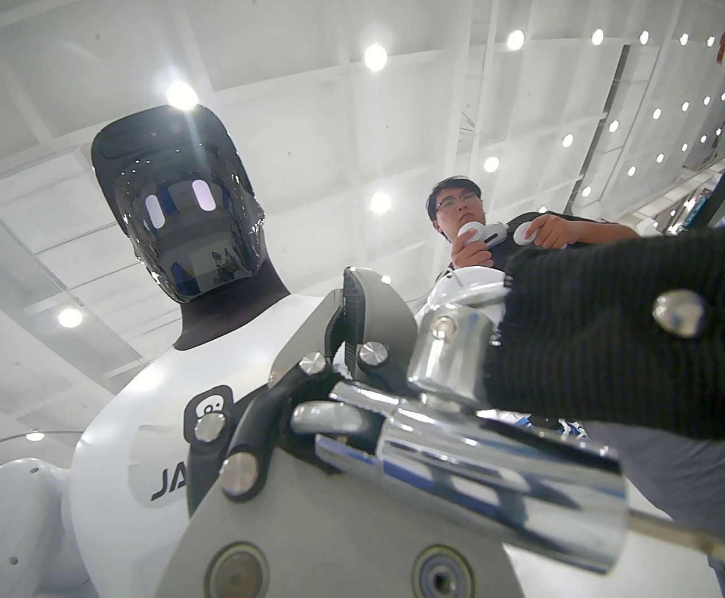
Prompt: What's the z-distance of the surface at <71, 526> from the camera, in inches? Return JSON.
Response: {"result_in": 6.0}

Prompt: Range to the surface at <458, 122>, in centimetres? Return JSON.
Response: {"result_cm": 338.1}

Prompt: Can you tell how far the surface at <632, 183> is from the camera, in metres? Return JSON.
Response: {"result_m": 4.127}

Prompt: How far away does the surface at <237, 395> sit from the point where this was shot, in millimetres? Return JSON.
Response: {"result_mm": 168}

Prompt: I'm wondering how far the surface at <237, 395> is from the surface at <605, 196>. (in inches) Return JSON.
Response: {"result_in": 241.1}

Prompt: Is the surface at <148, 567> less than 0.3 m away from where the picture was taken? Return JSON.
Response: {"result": true}

